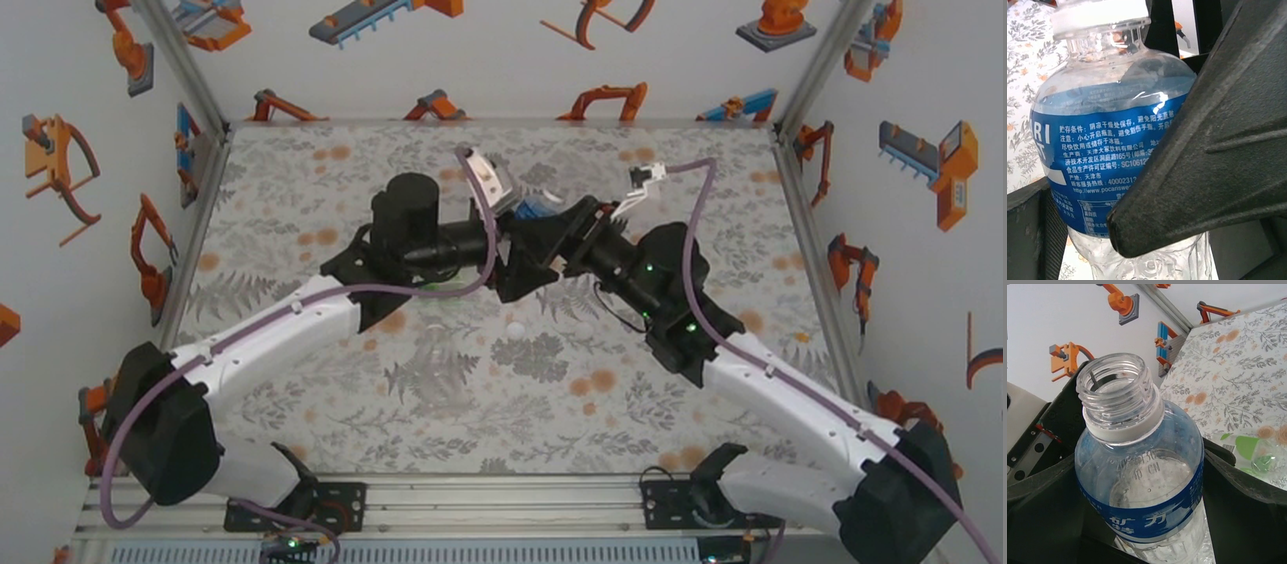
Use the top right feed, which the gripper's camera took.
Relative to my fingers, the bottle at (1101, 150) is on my left.
